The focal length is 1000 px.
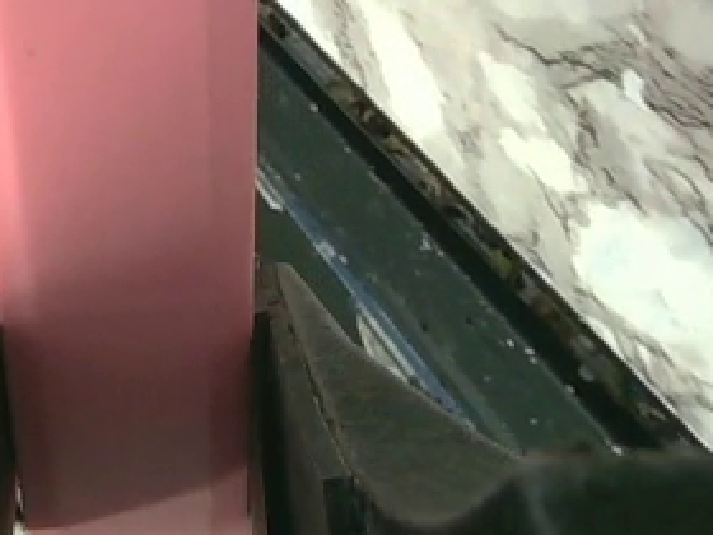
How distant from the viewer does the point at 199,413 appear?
0.391 feet

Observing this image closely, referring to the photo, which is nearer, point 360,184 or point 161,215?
point 161,215

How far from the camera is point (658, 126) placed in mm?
219

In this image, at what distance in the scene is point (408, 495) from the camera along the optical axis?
0.066 metres

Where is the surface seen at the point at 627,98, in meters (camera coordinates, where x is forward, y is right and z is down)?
(0.223, 0.058, -0.037)

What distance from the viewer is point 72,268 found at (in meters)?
0.106

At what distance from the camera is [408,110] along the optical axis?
12.08 inches

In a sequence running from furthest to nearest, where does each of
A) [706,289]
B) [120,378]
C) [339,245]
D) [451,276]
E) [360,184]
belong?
[339,245] > [360,184] > [451,276] > [706,289] > [120,378]

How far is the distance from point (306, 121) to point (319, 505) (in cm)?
31.7

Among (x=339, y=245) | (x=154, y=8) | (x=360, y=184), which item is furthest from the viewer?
(x=339, y=245)

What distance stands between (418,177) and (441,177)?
0.054 feet

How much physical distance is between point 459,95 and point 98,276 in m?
0.188

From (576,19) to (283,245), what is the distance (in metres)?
0.231

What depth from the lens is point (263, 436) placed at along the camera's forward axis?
119 mm

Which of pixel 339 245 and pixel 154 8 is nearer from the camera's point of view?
pixel 154 8

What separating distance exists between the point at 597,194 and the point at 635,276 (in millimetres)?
21

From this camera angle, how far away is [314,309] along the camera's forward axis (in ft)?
0.390

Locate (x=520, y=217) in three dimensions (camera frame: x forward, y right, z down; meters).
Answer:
(0.278, 0.043, -0.014)

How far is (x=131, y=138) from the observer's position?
0.325ft

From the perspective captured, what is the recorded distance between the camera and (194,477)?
0.124 meters

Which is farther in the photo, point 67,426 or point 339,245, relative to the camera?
point 339,245

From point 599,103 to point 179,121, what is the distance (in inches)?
6.01

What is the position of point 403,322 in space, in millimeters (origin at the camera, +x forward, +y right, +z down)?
(374, 16, 19)
